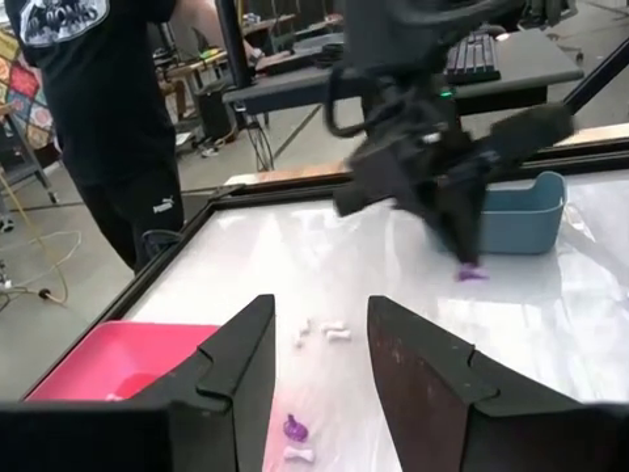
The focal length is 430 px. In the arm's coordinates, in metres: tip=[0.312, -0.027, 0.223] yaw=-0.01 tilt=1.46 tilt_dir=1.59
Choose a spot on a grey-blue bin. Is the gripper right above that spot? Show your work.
Grey-blue bin: pixel (514, 227)
Going straight down, the gripper lands: below the image
Gap right in the image ~ 0.204 m
Gap up in the image ~ 0.321 m
Image right, in the arm's axes = (cos(yaw), sin(yaw)) = (cos(-0.01), sin(-0.01)) = (1.000, -0.010)
Image up, in the arm's axes = (-sin(yaw), cos(yaw)) = (0.010, 1.000)
Move = gap right * image right + gap up * image up = 0.204 * (1.000, -0.010) + 0.321 * (0.010, 1.000) = (0.207, 0.319) m
New position = tip + move = (0.312, -0.027) + (0.207, 0.319) = (0.519, 0.292) m
Distance to move = sqrt(0.207**2 + 0.319**2) = 0.380 m
Lined up (within 0.02 m)? 0.380 >= 0.02, so no
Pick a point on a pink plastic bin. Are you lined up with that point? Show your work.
Pink plastic bin: pixel (127, 353)
Going straight down, the gripper lands: below the image
Gap right in the image ~ -0.222 m
Gap up in the image ~ 0.256 m
Image right, in the arm's axes = (cos(yaw), sin(yaw)) = (cos(-0.01), sin(-0.01)) = (1.000, -0.010)
Image up, in the arm's axes = (-sin(yaw), cos(yaw)) = (0.010, 1.000)
Move = gap right * image right + gap up * image up = -0.222 * (1.000, -0.010) + 0.256 * (0.010, 1.000) = (-0.219, 0.258) m
New position = tip + move = (0.312, -0.027) + (-0.219, 0.258) = (0.093, 0.231) m
Distance to move = sqrt((-0.219)**2 + 0.258**2) = 0.338 m
Lined up (within 0.02 m)? 0.338 >= 0.02, so no
